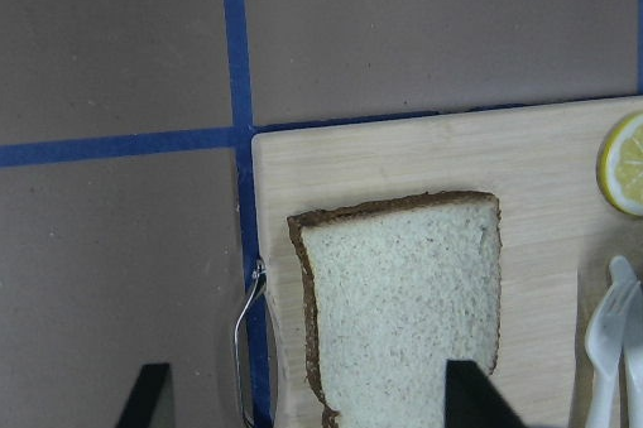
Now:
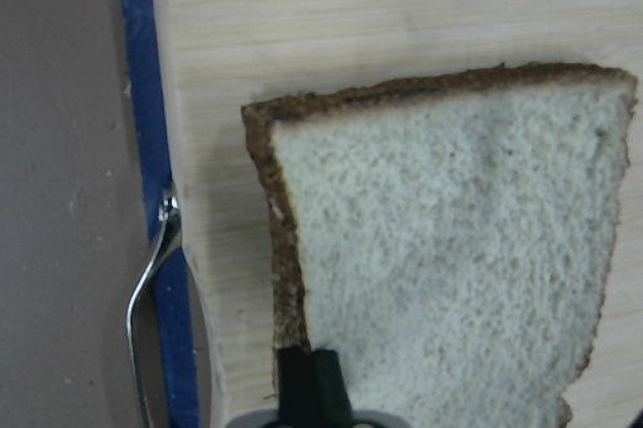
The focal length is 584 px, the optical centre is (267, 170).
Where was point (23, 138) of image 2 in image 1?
[184, 234]
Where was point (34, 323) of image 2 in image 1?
[182, 337]
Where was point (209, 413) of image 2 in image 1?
[276, 397]
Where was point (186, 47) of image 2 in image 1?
[270, 188]
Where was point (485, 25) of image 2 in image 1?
[424, 172]
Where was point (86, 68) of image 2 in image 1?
[218, 198]
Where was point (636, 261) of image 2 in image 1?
[532, 306]
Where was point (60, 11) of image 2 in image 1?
[207, 171]
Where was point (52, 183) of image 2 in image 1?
[197, 258]
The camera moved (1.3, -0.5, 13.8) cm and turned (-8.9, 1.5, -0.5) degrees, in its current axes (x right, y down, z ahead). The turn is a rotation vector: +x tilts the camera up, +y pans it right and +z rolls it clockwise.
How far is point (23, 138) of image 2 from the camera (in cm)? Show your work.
Match in image 1: (184, 234)
Lens distortion: small
Corrected for the turn = (184, 234) rotated by (8.9, -1.5, 0.5) degrees = (169, 142)
Disparity in x = 169 − 23 = 146 px
Pixels from centre = 169 − 267 = -98 px
Depth = (focal length × move right − pixels from centre × move ahead) / disparity = (584 × 1.3 − (-98) × 13.8) / 146 = (759.2 − (-1352.4)) / 146 = 2111.6 / 146 = 14.5 cm
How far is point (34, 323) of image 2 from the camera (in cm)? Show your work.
Match in image 1: (182, 337)
Lens distortion: small
Corrected for the turn = (182, 337) rotated by (8.9, -1.5, 0.5) degrees = (168, 242)
Disparity in x = 168 − 34 = 134 px
Pixels from centre = 168 − 267 = -99 px
Depth = (focal length × move right − pixels from centre × move ahead) / disparity = (584 × 1.3 − (-99) × 13.8) / 134 = (759.2 − (-1366.2)) / 134 = 2125.4 / 134 = 15.9 cm
